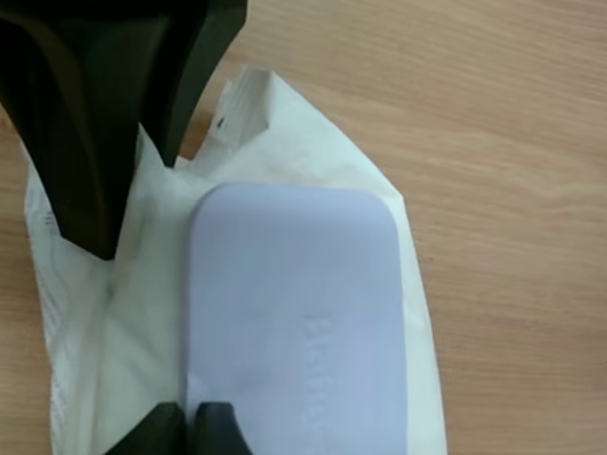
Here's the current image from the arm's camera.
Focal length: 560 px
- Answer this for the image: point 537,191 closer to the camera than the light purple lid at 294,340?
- nope
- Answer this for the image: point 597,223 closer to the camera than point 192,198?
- nope
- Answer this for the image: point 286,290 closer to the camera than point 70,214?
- yep
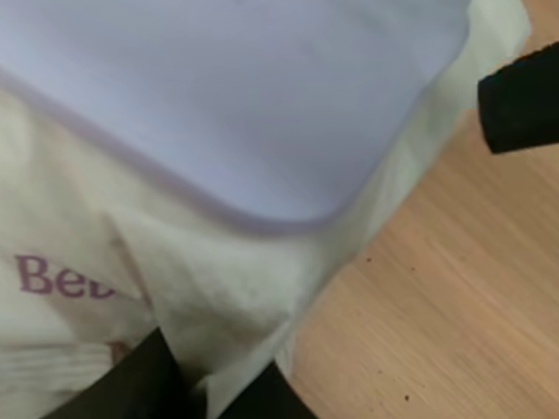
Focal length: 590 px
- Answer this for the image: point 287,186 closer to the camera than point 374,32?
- yep
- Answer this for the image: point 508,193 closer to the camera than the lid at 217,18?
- nope
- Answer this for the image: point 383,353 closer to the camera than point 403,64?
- nope
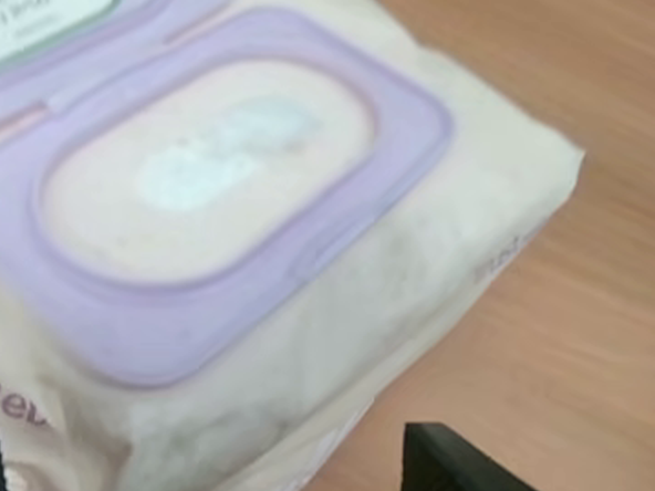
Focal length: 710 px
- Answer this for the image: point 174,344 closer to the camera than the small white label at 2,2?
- yep
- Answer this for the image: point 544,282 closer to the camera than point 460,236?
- nope
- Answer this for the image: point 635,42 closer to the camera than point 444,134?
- nope
